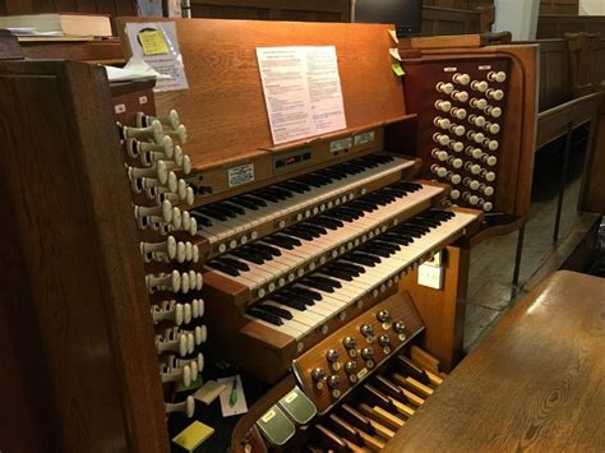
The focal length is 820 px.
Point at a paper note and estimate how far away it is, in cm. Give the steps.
Location: (301, 91)
Edges: (289, 47), (314, 134)
Span in pixels = sqrt((314 - 289)**2 + (134 - 47)**2) = 91 px
True span ~ 28.4 cm
Distance from the camera = focal length * true span / span in pixels = 820 * 28.4 / 91 = 255.9 cm
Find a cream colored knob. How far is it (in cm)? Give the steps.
Location: (146, 133)
Edges: (123, 133), (162, 132)
Span in pixels = sqrt((162 - 123)**2 + (133 - 132)**2) = 39 px
True span ~ 8.6 cm
Distance from the camera = focal length * true span / span in pixels = 820 * 8.6 / 39 = 180.8 cm
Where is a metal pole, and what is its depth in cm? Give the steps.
Location: (563, 180)
Edges: (554, 241), (571, 123)
Span in pixels = sqrt((571 - 554)**2 + (241 - 123)**2) = 119 px
True span ~ 62.0 cm
Distance from the camera = focal length * true span / span in pixels = 820 * 62.0 / 119 = 427.2 cm
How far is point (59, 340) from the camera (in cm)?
170.1
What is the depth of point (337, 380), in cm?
267.5
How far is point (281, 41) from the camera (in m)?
2.553
